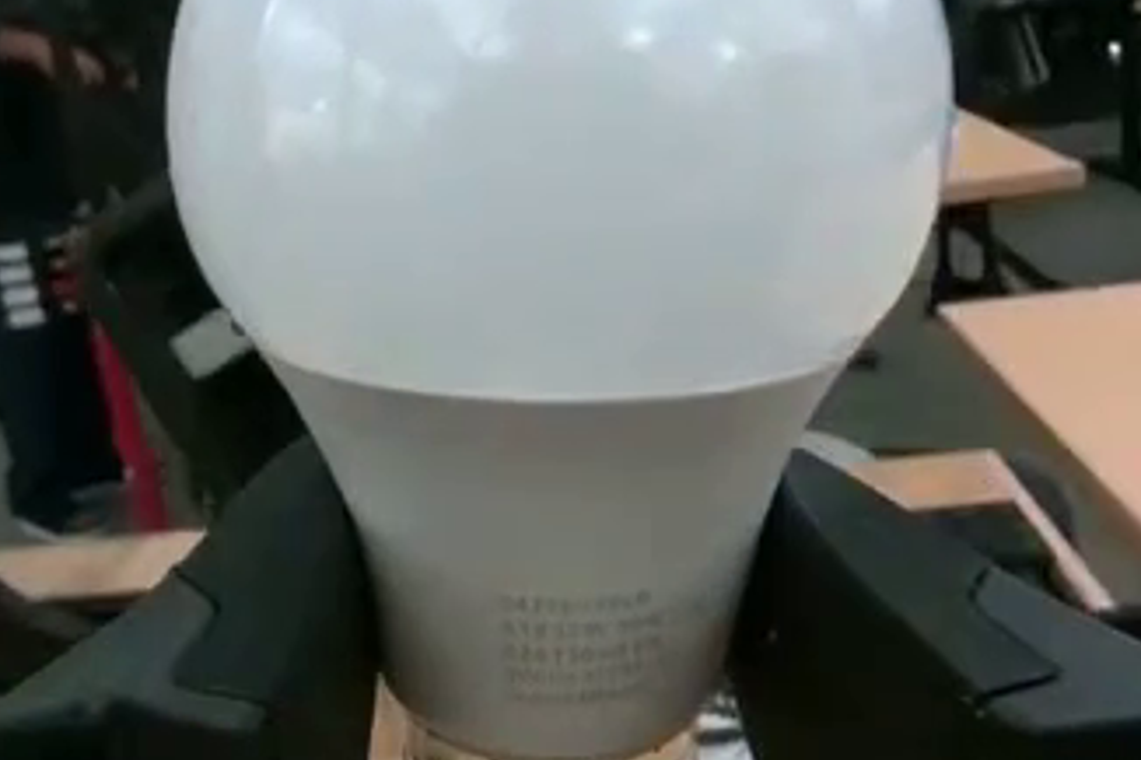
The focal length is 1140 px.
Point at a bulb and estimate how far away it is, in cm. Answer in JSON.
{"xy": [565, 43], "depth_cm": 6.9}
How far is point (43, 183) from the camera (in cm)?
234.3
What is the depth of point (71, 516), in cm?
254.6
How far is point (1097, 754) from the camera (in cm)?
5.7
